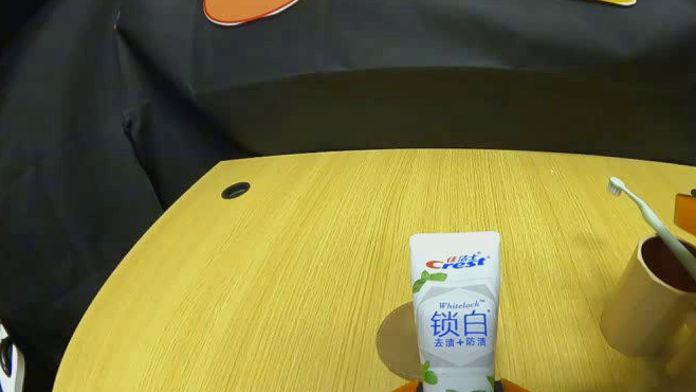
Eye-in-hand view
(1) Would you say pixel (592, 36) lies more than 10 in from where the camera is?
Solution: Yes.
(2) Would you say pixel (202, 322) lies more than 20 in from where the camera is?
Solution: No.
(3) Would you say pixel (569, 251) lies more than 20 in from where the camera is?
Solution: No.
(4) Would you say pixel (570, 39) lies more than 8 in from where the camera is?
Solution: Yes.
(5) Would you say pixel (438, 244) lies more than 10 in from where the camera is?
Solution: No.
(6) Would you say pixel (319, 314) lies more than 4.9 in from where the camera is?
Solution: Yes.
